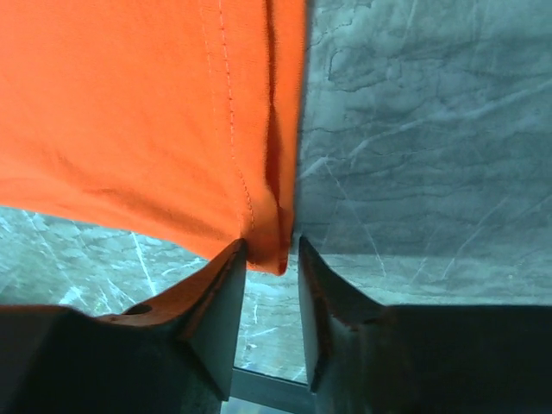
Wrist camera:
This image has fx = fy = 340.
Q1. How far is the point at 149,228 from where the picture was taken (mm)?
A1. roughly 165 millimetres

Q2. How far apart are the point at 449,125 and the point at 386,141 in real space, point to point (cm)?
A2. roughly 1.7 centimetres

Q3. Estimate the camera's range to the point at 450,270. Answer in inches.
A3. roughly 5.3 inches

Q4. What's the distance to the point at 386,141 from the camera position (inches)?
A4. roughly 3.9 inches

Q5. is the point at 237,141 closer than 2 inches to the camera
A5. no

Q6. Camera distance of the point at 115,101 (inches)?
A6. roughly 4.5 inches

